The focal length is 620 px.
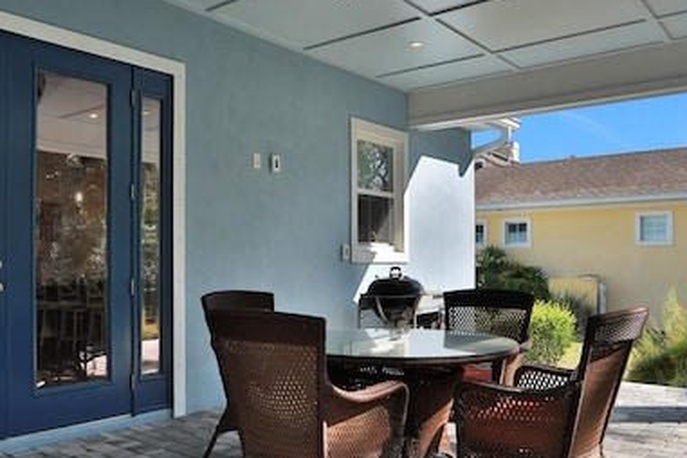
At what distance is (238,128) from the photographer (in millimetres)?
5163

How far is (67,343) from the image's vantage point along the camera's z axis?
3.92m

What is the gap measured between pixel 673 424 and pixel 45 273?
454 cm

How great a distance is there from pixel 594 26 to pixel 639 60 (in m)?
0.94

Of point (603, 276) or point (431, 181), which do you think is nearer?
point (431, 181)

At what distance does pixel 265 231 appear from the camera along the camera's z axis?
17.7ft

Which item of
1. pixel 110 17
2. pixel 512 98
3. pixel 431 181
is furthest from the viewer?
pixel 431 181

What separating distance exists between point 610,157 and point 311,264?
14.3 meters

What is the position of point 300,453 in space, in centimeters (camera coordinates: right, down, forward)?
(-18, 90, 245)

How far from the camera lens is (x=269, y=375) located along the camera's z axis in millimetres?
2432

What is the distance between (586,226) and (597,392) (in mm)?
13943

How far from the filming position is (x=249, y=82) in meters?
5.32

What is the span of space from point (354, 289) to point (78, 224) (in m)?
3.16

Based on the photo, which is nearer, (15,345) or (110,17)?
(15,345)

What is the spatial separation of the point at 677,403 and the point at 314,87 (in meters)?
4.19

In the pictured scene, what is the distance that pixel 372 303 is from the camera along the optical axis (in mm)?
5919

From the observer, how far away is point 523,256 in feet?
54.5

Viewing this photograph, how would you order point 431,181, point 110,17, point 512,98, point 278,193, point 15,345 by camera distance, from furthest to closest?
point 431,181 > point 512,98 > point 278,193 > point 110,17 > point 15,345

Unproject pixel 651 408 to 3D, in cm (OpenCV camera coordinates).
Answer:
(248, 147, 531)

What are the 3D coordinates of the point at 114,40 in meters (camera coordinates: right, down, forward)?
(-1.60, -1.30, 4.26)

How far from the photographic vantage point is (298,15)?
497cm

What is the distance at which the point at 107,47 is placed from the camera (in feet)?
13.7

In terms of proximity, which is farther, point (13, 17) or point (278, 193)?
point (278, 193)
